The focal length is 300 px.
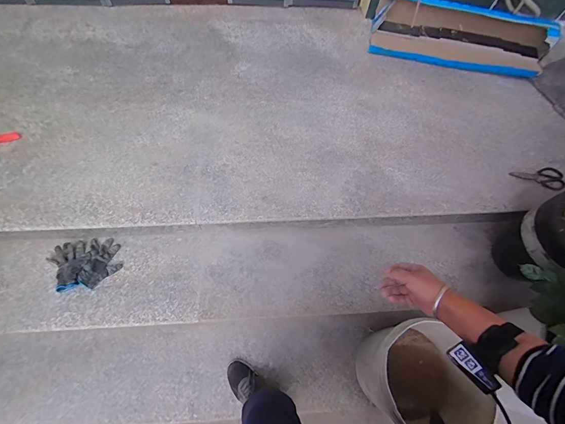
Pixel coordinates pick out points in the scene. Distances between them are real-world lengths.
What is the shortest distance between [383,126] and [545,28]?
1.01 m

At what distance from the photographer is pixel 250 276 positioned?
113.0 centimetres

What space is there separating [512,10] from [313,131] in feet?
4.07

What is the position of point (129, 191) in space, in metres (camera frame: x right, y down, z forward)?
(-0.557, -0.075, 1.088)

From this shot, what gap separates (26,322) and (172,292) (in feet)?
1.61

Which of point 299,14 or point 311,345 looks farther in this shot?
point 299,14

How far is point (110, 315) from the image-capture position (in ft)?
3.47

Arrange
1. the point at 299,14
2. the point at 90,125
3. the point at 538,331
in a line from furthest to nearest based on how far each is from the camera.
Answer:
the point at 299,14 > the point at 90,125 > the point at 538,331

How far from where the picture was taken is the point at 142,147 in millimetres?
1165

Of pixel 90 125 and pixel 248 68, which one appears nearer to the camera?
pixel 90 125

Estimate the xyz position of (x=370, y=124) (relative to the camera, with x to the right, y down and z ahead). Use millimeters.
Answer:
(377, -378, 1271)

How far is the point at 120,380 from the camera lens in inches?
43.98

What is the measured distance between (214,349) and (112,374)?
0.38 meters

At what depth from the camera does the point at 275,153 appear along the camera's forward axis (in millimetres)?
1186

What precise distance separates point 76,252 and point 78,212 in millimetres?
174

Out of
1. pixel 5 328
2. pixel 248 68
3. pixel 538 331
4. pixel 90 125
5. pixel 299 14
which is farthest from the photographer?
pixel 299 14

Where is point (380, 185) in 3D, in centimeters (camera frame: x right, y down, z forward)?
(37.9, -10.5, 115.9)

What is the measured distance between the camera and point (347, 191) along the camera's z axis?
3.715 ft

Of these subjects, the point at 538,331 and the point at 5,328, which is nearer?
the point at 538,331

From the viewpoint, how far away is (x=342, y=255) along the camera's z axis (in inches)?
46.29

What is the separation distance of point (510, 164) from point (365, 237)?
67.0 centimetres

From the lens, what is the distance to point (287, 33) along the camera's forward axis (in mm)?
1460

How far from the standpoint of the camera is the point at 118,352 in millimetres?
1156
